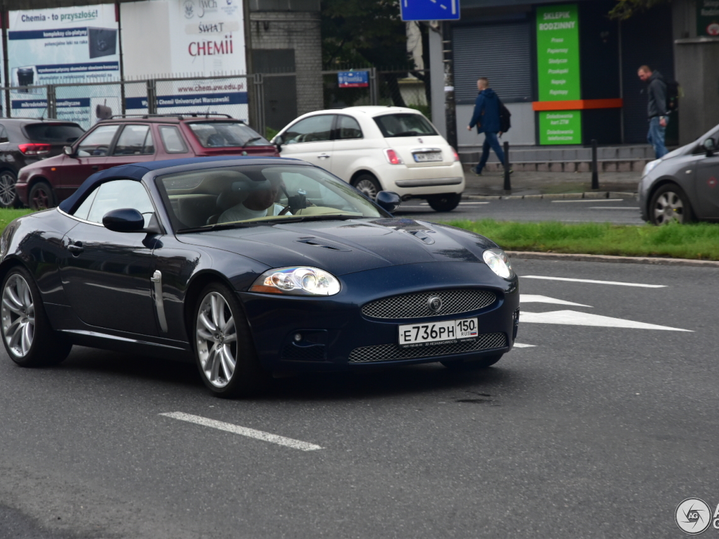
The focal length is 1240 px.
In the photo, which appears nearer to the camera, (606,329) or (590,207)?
(606,329)

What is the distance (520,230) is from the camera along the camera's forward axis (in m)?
14.6

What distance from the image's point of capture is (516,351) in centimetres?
835

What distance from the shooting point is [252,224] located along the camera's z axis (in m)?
7.46

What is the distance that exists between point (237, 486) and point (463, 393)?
206 cm

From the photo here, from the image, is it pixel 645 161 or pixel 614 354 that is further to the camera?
pixel 645 161

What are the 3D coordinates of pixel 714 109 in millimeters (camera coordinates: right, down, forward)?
(7519, -3398, 26272)

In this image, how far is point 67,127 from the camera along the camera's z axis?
970 inches

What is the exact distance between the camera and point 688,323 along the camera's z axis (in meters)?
9.16

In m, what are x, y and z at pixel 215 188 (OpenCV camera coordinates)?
(-0.89, -0.50, 7.67)

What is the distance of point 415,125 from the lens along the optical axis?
20.0 metres

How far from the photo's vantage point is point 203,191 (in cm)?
767

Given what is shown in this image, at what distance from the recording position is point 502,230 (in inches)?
577

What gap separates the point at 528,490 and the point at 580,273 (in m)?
7.71

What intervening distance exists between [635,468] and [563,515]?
2.41 feet

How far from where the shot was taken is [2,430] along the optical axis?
21.2ft

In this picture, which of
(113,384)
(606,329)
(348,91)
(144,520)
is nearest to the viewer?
(144,520)

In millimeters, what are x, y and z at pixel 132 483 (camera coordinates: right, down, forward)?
(-960, 904, 5261)

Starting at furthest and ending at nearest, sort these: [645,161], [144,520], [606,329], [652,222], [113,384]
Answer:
1. [645,161]
2. [652,222]
3. [606,329]
4. [113,384]
5. [144,520]

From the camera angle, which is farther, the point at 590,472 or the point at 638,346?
the point at 638,346

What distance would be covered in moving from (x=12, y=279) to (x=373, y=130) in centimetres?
1152

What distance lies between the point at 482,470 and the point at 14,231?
4.70 m

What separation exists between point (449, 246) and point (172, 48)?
3097cm
